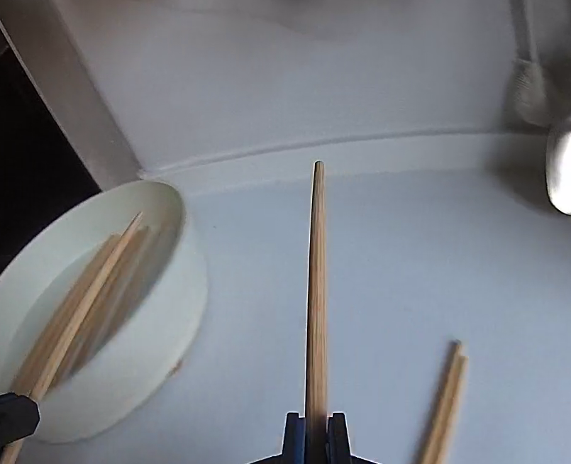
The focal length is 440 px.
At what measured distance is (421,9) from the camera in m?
0.34

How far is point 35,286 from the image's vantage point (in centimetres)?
46.3

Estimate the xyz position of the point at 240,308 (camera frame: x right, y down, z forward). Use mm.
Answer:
(-39, 65, 365)

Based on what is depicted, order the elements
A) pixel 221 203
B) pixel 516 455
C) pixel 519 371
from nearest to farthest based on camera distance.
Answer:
pixel 516 455, pixel 519 371, pixel 221 203

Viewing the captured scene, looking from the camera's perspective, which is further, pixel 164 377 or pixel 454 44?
pixel 454 44

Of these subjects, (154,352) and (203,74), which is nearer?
(154,352)

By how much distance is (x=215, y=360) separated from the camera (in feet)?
1.08

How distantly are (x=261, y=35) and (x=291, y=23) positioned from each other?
3.5cm

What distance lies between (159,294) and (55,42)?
0.37 meters

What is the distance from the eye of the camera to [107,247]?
1.552 ft

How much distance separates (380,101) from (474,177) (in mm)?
118

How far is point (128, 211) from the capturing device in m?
0.47

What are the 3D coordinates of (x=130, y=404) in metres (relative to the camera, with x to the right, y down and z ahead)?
(-0.122, 0.126, 0.301)

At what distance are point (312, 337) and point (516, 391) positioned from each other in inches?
6.62

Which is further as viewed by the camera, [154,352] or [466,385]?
[154,352]

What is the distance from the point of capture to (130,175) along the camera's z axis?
0.55 meters

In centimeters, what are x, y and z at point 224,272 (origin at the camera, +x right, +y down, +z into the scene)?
(-5.8, 3.8, 40.9)

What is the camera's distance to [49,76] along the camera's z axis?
431mm

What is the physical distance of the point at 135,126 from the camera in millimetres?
530

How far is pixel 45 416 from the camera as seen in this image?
26.1cm

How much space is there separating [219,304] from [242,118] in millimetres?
217

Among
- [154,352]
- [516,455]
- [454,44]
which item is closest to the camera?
[516,455]

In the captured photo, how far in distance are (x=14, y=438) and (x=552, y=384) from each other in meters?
0.30
